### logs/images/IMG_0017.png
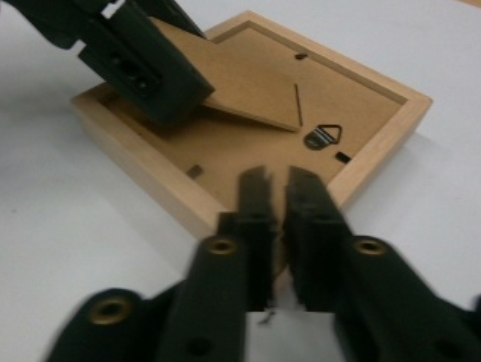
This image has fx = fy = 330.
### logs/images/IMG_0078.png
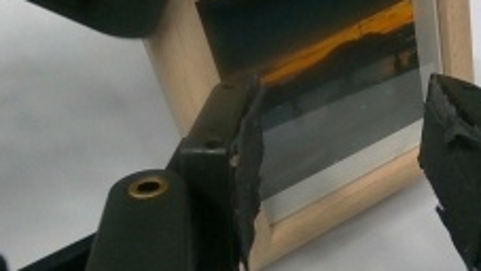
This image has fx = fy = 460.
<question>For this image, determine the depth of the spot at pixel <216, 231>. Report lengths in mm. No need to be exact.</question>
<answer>79 millimeters</answer>
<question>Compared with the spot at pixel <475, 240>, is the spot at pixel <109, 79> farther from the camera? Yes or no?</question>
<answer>Yes</answer>
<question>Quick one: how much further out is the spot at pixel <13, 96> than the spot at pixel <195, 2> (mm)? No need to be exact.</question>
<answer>140 millimeters</answer>
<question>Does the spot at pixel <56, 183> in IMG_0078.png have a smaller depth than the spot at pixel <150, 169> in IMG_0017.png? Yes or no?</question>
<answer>No</answer>
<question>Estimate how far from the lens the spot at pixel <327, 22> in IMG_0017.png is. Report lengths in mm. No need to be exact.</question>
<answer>256 millimeters</answer>
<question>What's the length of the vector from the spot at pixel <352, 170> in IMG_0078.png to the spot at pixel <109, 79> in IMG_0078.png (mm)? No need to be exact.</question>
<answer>157 millimeters</answer>
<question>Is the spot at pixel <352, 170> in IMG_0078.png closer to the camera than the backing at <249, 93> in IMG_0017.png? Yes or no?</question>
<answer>No</answer>
